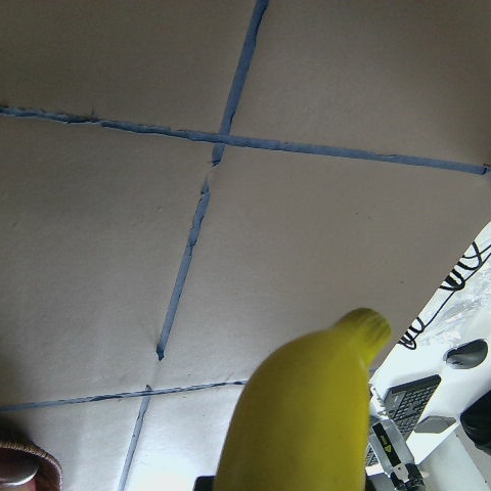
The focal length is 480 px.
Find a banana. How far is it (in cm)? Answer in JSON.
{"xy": [298, 429], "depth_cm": 15.8}
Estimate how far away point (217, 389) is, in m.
0.708
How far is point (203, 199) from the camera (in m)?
0.462
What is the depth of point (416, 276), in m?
0.671
